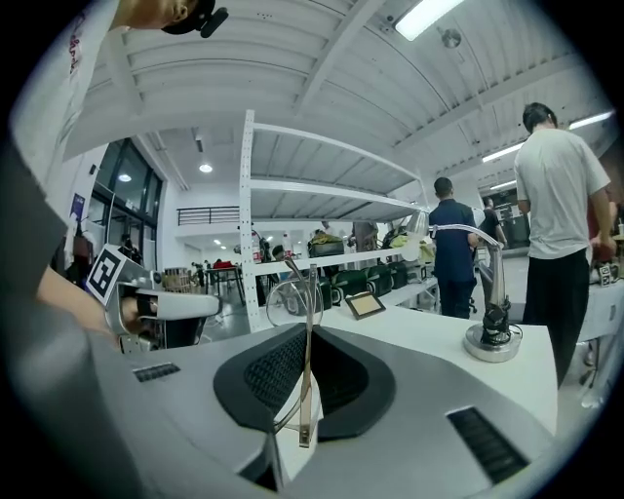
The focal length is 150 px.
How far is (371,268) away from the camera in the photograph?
1207 mm

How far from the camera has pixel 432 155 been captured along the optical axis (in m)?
2.244

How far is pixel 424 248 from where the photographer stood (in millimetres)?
1179

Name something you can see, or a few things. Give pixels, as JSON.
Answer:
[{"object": "glasses", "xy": [305, 370]}, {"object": "clear lens", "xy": [292, 300]}]

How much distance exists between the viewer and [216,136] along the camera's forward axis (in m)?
3.052

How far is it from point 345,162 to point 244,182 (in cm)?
92.3

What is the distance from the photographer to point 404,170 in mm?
1314

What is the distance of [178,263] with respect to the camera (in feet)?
14.382

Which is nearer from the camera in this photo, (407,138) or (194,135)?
(407,138)

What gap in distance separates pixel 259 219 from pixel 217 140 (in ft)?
13.406

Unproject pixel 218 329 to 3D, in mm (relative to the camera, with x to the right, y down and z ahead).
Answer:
(-1153, 1008, 1502)

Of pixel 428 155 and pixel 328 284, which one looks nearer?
pixel 328 284

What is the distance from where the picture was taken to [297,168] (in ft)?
3.963

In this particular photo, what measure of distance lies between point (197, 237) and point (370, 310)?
6.462m

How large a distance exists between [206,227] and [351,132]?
5.876 m

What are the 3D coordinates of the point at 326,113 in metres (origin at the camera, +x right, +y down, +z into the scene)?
(0.178, -1.748, 1.509)

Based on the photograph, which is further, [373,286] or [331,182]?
[331,182]

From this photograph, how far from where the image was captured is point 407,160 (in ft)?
8.221
